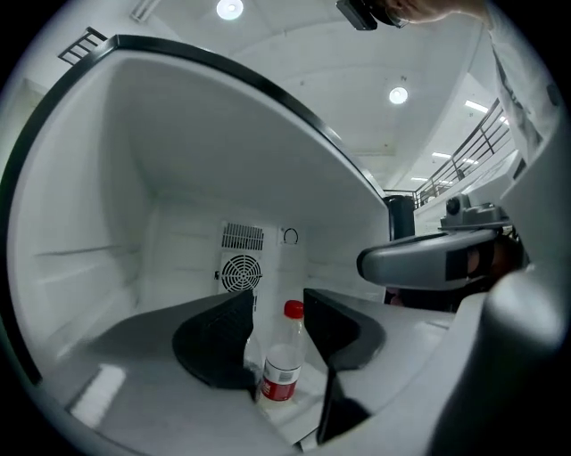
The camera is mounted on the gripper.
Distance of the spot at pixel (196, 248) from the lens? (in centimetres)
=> approx. 21.2 cm
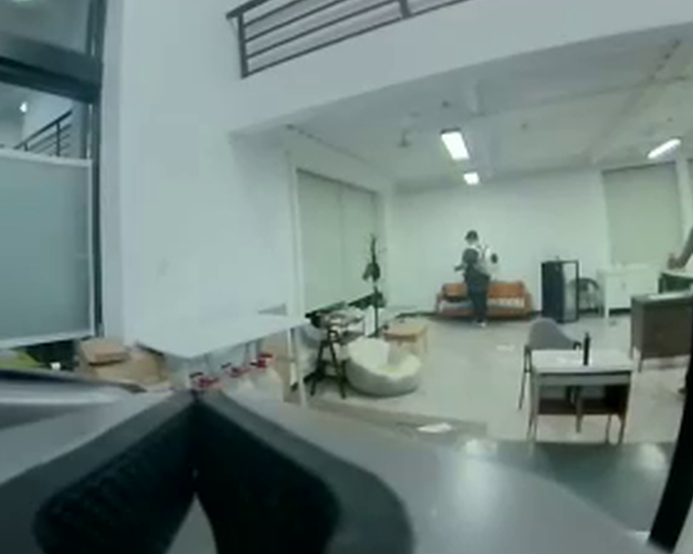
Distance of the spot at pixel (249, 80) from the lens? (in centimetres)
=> approx. 289.7 cm
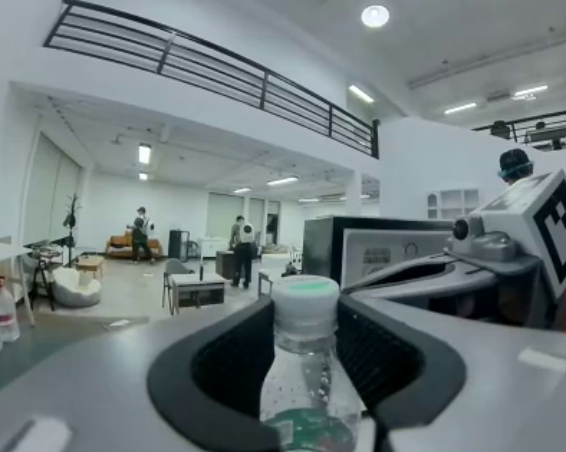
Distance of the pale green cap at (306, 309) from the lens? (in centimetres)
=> approx. 10.9 cm
